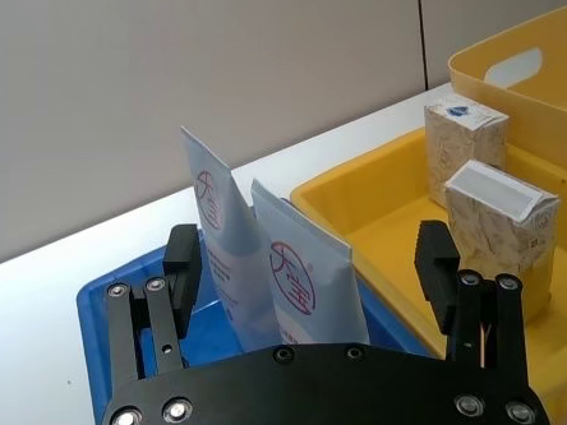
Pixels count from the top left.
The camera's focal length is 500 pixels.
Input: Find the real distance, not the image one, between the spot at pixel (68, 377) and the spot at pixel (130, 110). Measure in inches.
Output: 10.2 in
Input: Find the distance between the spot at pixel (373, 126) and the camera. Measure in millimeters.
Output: 638 mm
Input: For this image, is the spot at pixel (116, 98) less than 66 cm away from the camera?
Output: yep
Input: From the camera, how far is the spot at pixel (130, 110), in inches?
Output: 20.1 in
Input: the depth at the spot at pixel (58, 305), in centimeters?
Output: 45.0 cm
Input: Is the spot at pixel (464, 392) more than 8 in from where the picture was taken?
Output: nope
